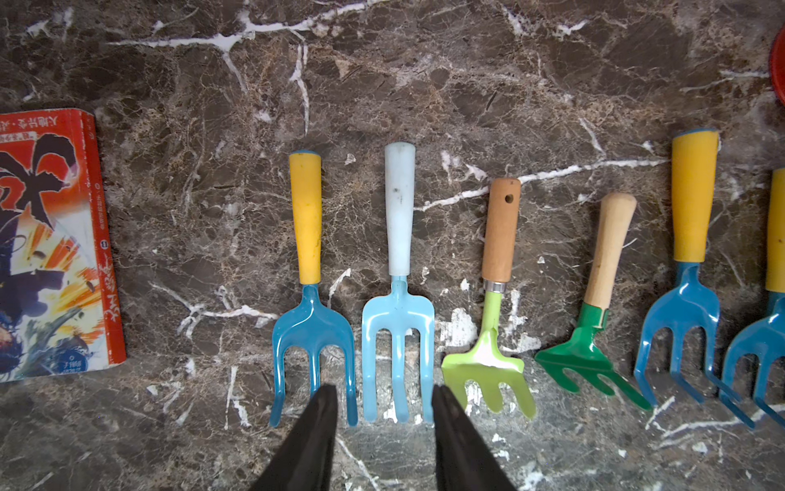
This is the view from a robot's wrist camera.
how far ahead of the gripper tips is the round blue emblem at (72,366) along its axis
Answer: 9.9cm ahead.
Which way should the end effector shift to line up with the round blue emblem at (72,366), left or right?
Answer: Hmm, left.
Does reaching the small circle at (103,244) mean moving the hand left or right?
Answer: Left.
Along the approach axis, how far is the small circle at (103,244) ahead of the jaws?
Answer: That'd be 14.6cm.
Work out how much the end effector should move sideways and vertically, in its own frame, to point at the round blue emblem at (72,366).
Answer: Go 25.9cm left and 10.0cm down.
